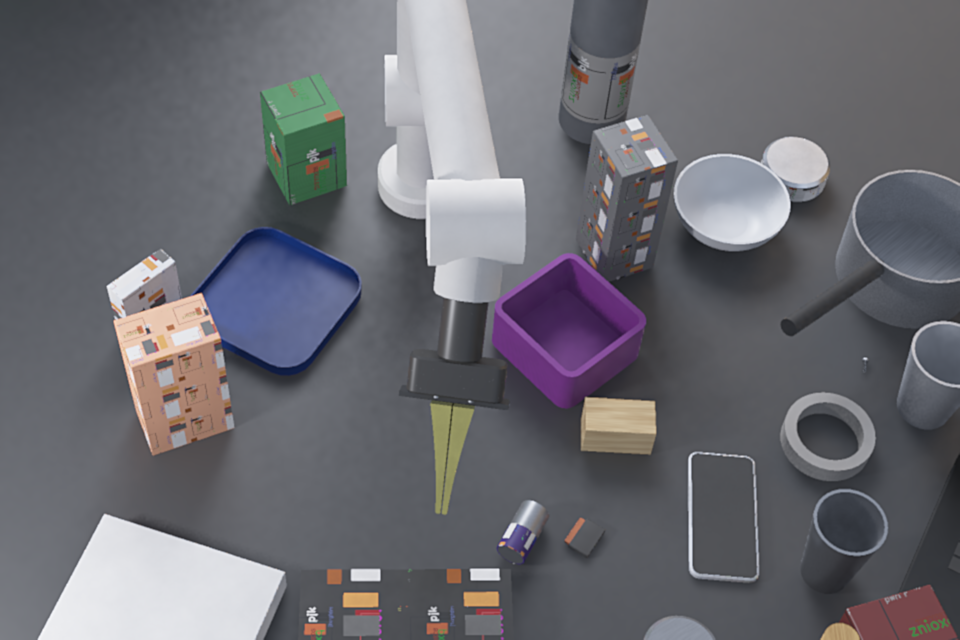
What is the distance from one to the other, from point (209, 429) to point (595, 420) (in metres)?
0.425

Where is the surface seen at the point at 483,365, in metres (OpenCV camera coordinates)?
(0.003, 0.044, 1.479)

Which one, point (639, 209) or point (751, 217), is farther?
point (751, 217)

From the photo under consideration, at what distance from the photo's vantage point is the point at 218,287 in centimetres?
182.0

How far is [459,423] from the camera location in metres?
1.494

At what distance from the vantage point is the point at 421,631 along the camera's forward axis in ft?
5.104

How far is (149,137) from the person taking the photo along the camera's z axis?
1953 mm

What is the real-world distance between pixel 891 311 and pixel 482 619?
0.632 m

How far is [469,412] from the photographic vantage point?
58.56 inches

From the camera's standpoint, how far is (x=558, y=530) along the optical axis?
65.34 inches

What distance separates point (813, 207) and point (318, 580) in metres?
0.801

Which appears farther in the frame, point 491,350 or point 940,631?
point 491,350

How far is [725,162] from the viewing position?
1.926 m

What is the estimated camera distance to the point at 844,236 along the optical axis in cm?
184.9

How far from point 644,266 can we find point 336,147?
1.309 ft

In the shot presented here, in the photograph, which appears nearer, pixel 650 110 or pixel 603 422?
pixel 603 422

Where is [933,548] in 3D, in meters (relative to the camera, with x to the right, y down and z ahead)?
(0.488, 0.246, 1.656)
